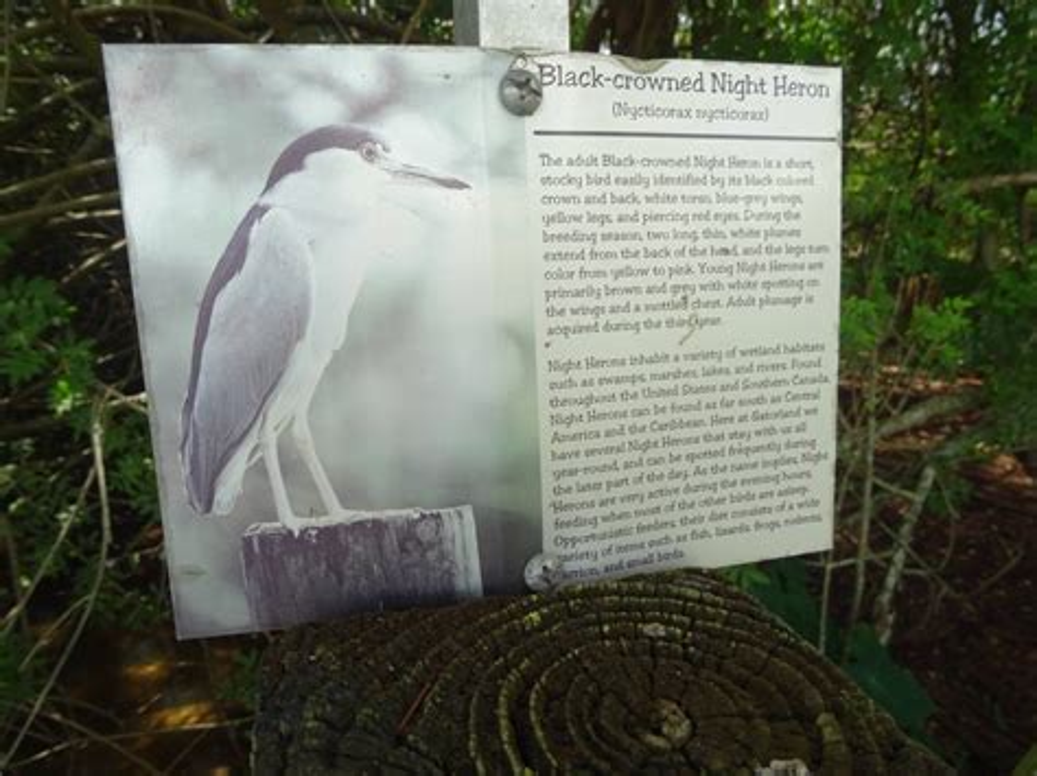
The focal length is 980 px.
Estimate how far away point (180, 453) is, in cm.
36.7
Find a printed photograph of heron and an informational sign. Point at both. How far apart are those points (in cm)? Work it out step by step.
Printed photograph of heron: pixel (329, 326), depth ≈ 37.2 cm
Informational sign: pixel (473, 315), depth ≈ 38.5 cm
Gap in the image plane ≈ 5.5 cm
Depth gap = 38.5 − 37.2 = 1.3 cm
Distance = √(gap in the image plane² + depth gap²) = √(5.5² + 1.3²) = 5.7 cm
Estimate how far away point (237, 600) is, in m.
0.381
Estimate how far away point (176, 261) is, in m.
0.356
